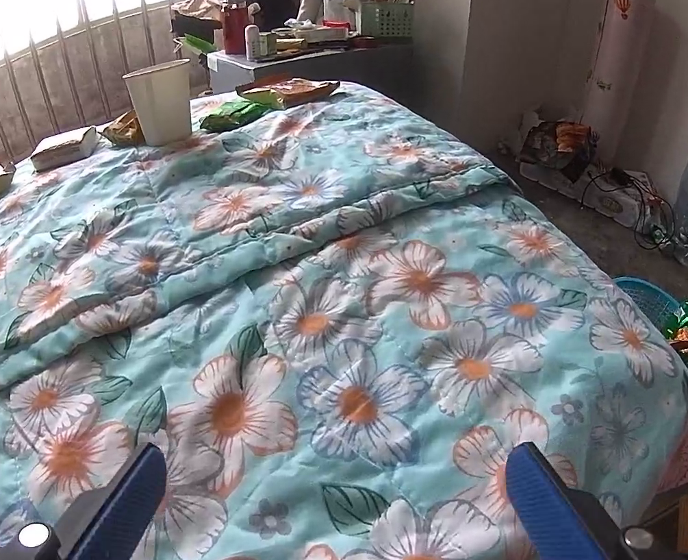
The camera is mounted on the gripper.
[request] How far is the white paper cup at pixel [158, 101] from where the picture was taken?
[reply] Close to 14.9in.
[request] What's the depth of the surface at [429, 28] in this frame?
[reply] Maybe 49.9in.
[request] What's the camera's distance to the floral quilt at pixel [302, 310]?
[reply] Approximately 9.8in.
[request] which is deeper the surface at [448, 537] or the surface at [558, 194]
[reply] Looks like the surface at [558, 194].
